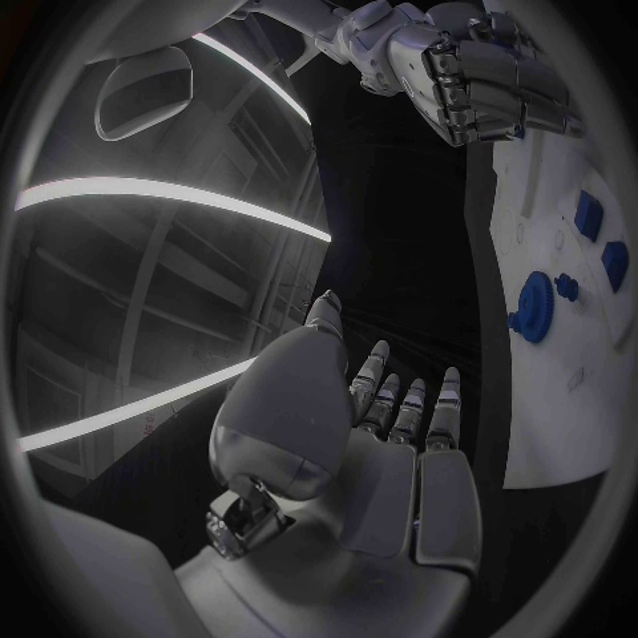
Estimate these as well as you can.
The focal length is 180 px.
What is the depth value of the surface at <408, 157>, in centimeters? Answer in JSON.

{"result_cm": 89.3}

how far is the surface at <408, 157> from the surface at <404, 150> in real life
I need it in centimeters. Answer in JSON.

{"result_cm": 4.4}

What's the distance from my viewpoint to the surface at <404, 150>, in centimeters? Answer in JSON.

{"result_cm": 88.8}

